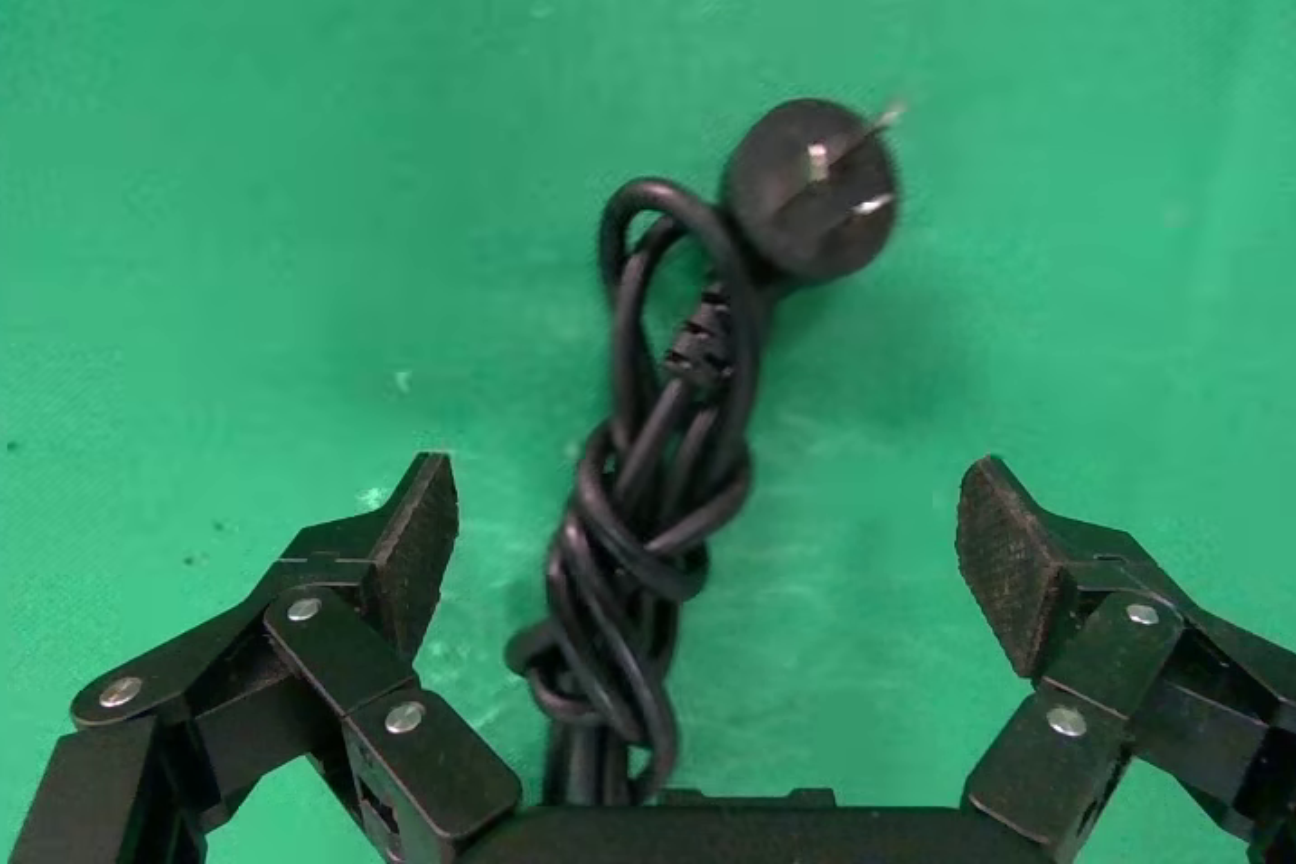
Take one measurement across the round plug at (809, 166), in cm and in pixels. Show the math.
Real size: about 3.5 cm
Endpoints: (808, 281), (811, 100)
Size in the image = sqrt((811 - 808)^2 + (281 - 100)^2) = 181 px
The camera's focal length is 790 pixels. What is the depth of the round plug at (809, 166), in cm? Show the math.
Distance from the camera = focal length * real size / size in the image = 790 * 3.5 / 181 = 15.3 cm
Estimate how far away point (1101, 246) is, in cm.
18.5
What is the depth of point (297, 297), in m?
0.19
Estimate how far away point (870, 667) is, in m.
0.21
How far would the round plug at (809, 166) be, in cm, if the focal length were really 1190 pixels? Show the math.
Distance from the camera = focal length * real size / size in the image = 1190 * 3.5 / 181 = 23.0 cm
